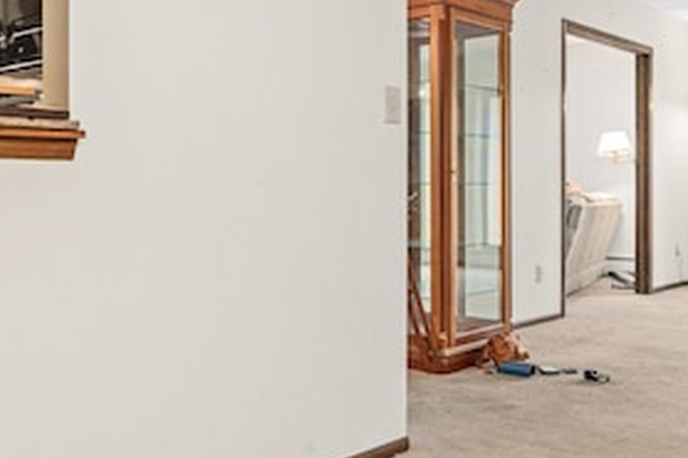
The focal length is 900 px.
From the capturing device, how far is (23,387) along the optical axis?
1.99 metres

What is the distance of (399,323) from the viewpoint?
3.08 metres

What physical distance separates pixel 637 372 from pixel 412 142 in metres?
1.58

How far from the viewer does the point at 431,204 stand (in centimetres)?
437

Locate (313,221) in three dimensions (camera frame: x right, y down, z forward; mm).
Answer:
(-93, -23, 2722)

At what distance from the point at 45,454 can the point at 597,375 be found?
9.32ft

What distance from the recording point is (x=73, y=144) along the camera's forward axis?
202cm

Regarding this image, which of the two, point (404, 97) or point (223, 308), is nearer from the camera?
point (223, 308)

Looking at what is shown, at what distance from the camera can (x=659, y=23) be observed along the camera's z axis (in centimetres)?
765

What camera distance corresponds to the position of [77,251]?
208cm

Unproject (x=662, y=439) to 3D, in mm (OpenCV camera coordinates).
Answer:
(1143, 755, 3213)

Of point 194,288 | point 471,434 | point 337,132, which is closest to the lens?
point 194,288

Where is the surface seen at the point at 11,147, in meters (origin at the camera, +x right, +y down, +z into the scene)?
(-0.71, -0.17, 1.91)

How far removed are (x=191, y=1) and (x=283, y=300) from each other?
2.90ft

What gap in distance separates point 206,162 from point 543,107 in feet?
13.1

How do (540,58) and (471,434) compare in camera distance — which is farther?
(540,58)

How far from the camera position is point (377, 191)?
2958mm

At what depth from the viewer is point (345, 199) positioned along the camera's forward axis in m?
2.84

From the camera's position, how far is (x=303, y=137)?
267cm

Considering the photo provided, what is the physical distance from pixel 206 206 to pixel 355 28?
2.81 feet

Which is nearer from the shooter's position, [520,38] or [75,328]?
[75,328]

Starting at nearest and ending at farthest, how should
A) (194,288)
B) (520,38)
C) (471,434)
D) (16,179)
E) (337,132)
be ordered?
1. (16,179)
2. (194,288)
3. (337,132)
4. (471,434)
5. (520,38)

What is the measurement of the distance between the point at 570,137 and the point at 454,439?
242 inches
